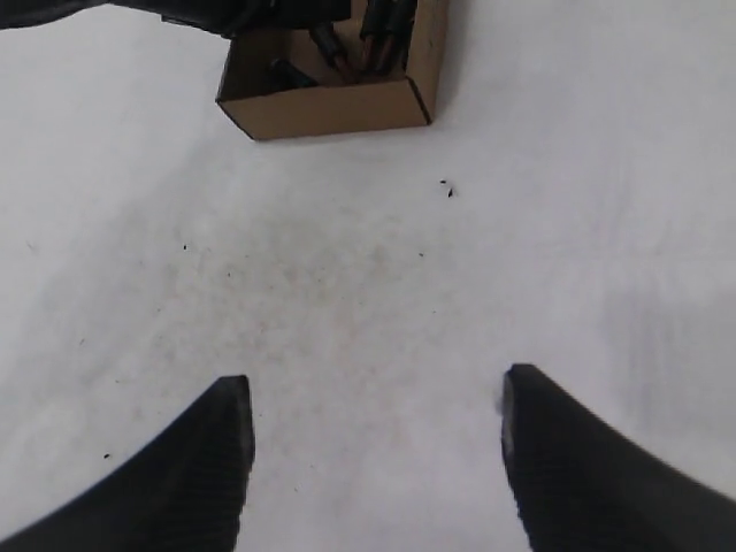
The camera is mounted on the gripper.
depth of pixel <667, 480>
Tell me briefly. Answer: The z-distance from the camera to pixel <667, 480> is 8.0 cm.
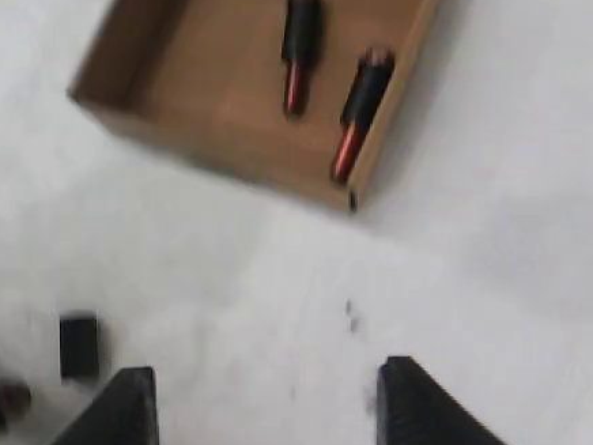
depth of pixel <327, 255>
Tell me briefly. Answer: The z-distance from the camera to pixel <327, 255> is 29.5 cm.
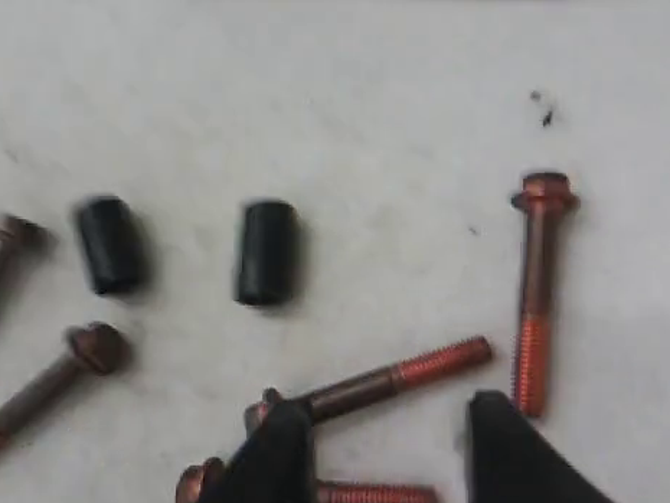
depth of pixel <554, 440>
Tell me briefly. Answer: The z-distance from the camera to pixel <554, 440> is 20.5 cm.
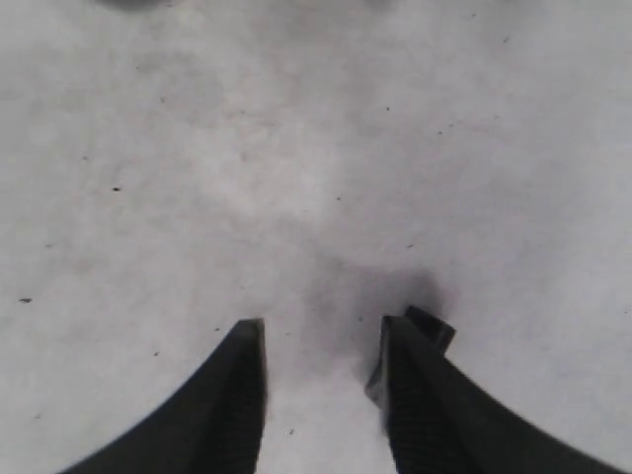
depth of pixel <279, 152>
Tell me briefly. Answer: The z-distance from the camera to pixel <279, 152> is 18.1 cm.
